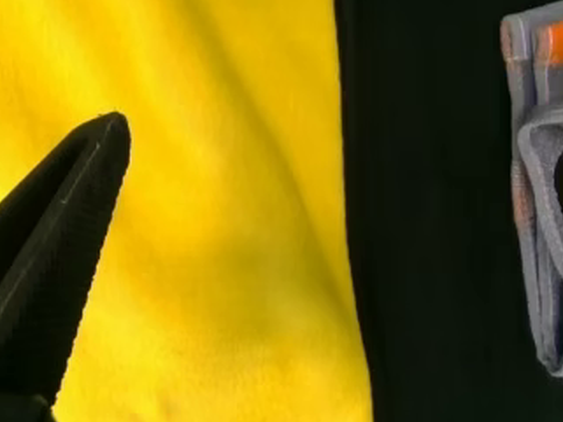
The distance from the camera to the yellow towel at (206, 144) is 235 millimetres.
From where the picture was taken, the spot at pixel (395, 233) is about 258 millimetres away.
From the spot at pixel (560, 7) to the yellow towel at (206, 144) it is 165 millimetres.
The range from the camera to the spot at pixel (377, 67) is 245 millimetres.
Measured in 3D, the distance from the spot at pixel (185, 74) to the spot at pixel (344, 218) is 92 millimetres.
